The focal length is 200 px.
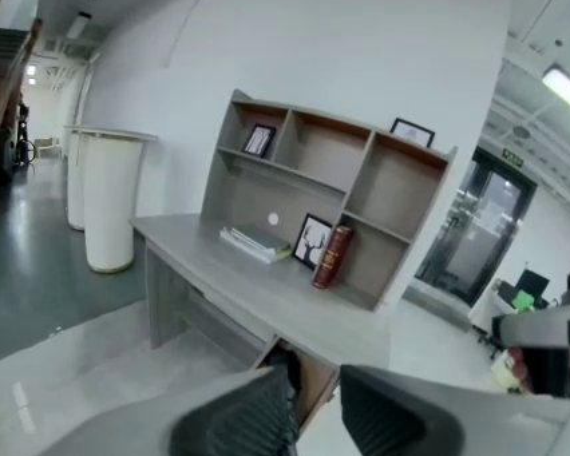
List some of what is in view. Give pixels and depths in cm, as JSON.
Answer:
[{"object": "brown wooden drawer", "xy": [323, 391], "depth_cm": 38.7}]

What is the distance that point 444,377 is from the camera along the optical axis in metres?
1.353

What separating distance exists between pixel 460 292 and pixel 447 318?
564mm

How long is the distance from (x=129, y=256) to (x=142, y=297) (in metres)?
0.315

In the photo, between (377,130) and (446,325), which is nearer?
(377,130)

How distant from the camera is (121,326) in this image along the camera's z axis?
768 mm

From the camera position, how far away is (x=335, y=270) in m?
0.729

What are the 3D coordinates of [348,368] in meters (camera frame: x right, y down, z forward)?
(0.032, 0.071, 0.083)

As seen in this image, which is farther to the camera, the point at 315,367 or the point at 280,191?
the point at 280,191

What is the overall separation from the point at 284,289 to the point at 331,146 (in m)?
0.582

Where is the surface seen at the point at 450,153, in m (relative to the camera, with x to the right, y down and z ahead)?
(0.497, -0.258, 0.511)

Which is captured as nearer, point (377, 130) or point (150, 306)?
point (377, 130)

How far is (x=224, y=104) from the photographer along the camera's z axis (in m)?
1.029

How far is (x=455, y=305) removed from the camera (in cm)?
261.1

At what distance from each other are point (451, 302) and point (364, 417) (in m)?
4.002

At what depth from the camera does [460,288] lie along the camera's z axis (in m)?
2.666

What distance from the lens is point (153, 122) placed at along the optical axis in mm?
1331

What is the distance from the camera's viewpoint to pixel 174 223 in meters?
0.806
